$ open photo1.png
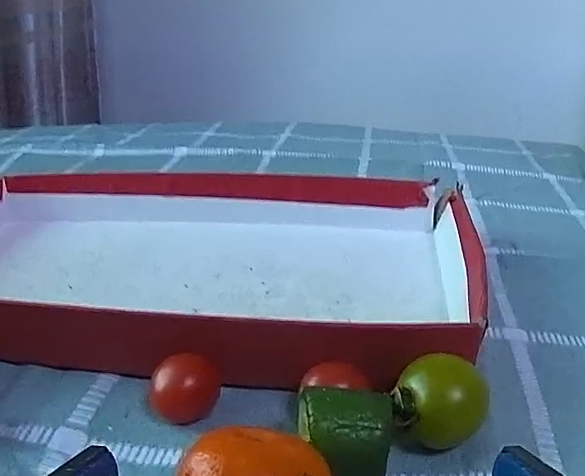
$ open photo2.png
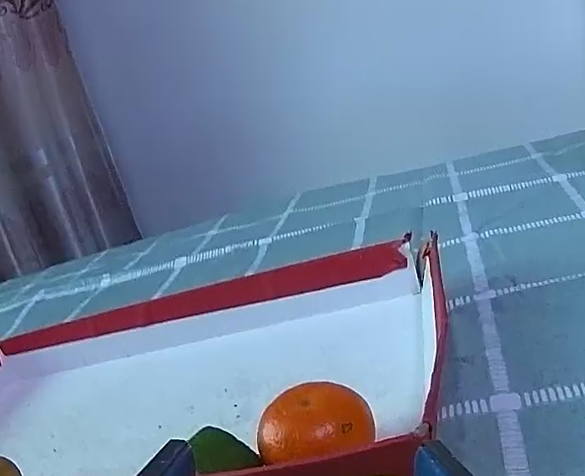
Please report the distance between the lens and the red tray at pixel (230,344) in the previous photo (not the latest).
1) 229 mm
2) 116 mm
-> 1) 229 mm
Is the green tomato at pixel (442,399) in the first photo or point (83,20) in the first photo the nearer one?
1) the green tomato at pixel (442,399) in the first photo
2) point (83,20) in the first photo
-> 1) the green tomato at pixel (442,399) in the first photo
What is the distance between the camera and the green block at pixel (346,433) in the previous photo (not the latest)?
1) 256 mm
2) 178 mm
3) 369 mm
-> 2) 178 mm
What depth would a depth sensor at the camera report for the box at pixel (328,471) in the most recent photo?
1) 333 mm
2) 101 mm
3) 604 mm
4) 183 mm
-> 4) 183 mm
